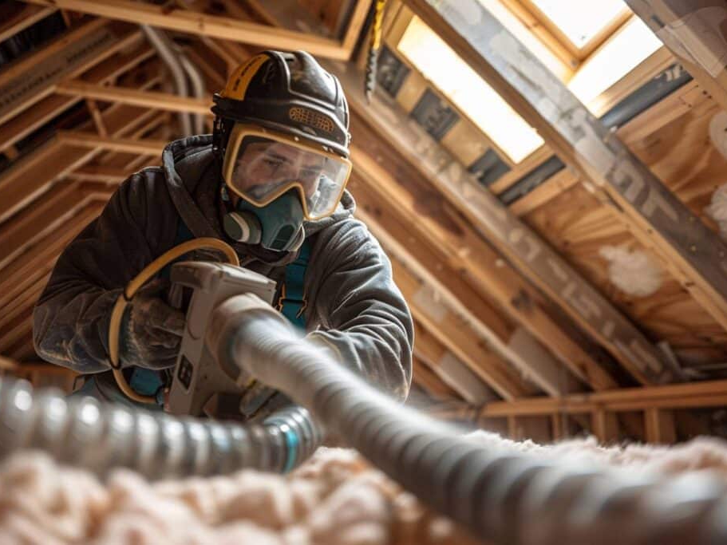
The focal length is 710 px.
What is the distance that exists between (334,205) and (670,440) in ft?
8.92

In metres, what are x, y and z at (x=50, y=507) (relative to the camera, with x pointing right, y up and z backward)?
(-0.23, -0.18, -0.53)

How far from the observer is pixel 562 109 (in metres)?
2.64

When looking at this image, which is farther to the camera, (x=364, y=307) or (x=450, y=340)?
(x=450, y=340)

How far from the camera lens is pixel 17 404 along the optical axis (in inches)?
26.1

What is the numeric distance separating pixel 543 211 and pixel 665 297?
2.25 ft

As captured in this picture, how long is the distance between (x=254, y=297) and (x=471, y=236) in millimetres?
2910

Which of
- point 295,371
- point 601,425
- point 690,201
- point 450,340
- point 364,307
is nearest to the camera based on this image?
point 295,371

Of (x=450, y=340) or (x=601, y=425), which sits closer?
(x=601, y=425)

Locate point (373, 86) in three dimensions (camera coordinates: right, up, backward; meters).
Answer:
(0.04, 0.84, -3.21)

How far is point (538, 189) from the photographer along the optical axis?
130 inches

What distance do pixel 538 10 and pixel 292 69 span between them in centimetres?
151

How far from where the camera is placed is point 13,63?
3.32 m

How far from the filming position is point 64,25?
148 inches

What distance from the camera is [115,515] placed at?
535mm

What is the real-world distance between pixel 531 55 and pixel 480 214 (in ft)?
3.42

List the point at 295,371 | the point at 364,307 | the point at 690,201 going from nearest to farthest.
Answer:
the point at 295,371, the point at 364,307, the point at 690,201

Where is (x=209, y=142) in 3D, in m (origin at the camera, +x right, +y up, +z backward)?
(-0.43, 0.36, -1.99)

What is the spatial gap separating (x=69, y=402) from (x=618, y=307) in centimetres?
328

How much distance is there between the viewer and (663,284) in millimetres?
3182

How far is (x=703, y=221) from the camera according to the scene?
2684 mm

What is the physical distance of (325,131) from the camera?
1589 mm

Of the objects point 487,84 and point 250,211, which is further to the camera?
point 487,84
